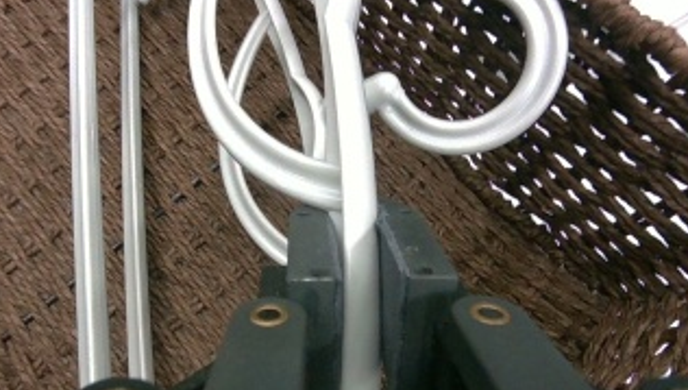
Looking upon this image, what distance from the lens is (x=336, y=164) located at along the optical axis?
0.108m

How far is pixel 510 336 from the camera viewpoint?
0.066 m

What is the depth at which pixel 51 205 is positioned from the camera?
214mm

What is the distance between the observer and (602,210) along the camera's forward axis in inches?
7.85

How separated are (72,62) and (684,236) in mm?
282

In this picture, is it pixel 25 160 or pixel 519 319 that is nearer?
pixel 519 319

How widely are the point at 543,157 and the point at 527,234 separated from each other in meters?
0.048

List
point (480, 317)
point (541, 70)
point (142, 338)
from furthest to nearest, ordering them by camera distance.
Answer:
point (142, 338) → point (541, 70) → point (480, 317)

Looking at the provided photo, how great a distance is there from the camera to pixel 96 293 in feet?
0.657

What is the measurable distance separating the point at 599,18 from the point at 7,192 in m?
0.251

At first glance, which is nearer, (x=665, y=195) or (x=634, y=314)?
(x=665, y=195)

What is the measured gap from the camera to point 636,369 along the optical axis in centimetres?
18.1

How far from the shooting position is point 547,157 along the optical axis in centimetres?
20.2

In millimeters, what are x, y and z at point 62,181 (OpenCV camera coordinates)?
(-136, -6, 219)

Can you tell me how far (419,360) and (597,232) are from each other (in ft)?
0.536

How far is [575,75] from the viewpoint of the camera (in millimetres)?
167

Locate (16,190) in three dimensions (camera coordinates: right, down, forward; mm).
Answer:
(-156, -2, 214)

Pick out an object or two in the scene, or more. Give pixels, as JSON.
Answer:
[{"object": "silver-grey hanger", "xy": [351, 164]}]
